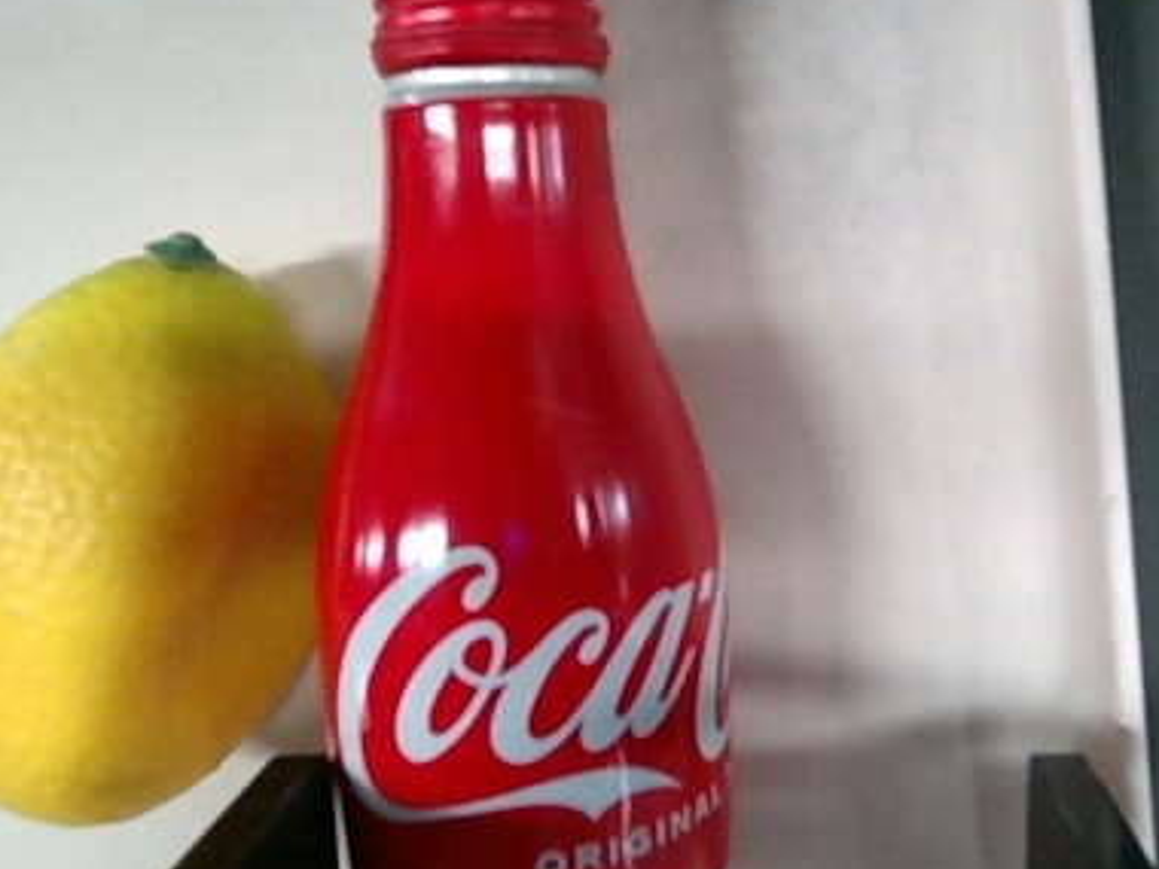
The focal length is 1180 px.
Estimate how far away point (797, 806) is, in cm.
18.6
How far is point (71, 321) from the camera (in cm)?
15.1
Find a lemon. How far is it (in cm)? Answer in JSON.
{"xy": [96, 538], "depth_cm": 14.3}
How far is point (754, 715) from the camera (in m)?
0.186
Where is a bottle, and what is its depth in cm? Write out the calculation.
Pixel: (532, 559)
Opposite edges: (325, 518), (716, 504)
Size in pixels = √((716 - 325)² + (518 - 504)²) = 391 px
Real size ≈ 4.5 cm
Depth = focal length × real size / size in pixels = 1180 × 4.5 / 391 = 13.6 cm
